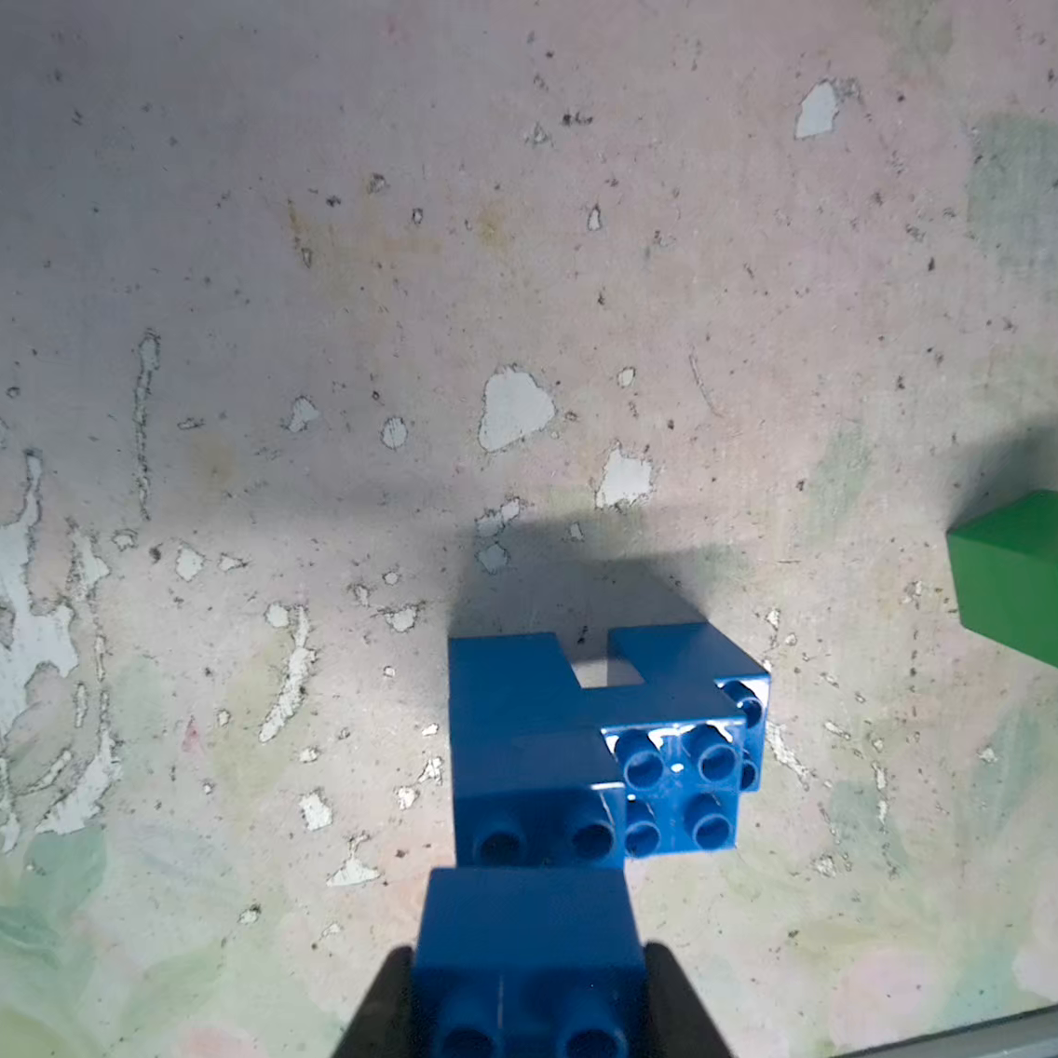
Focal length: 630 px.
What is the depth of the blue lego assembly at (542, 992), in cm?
8.2
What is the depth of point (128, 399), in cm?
15.2
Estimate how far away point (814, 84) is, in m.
0.15
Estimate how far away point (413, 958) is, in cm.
8.8
